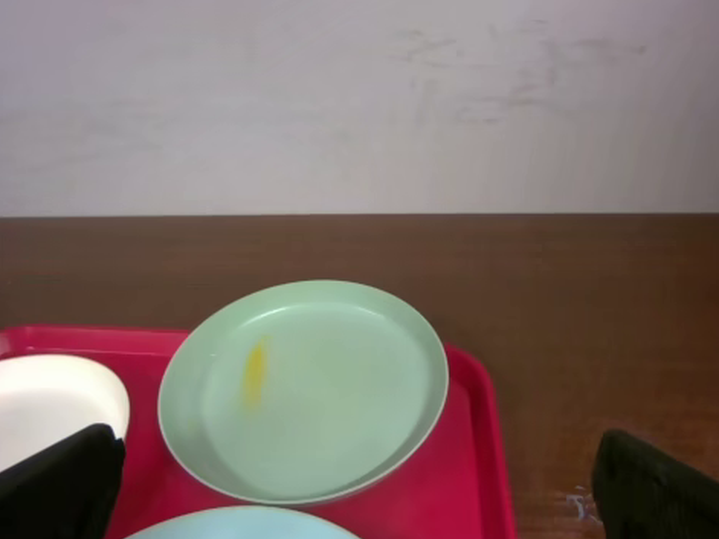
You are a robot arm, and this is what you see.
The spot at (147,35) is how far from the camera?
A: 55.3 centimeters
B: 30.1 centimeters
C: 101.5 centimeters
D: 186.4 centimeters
A: 55.3 centimeters
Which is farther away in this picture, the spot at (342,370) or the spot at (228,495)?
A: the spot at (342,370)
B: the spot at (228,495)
A: the spot at (342,370)
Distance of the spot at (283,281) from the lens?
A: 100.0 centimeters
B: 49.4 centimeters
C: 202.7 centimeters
B: 49.4 centimeters
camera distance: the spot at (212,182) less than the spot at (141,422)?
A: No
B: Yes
A: No
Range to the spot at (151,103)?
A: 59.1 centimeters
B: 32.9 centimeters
A: 59.1 centimeters
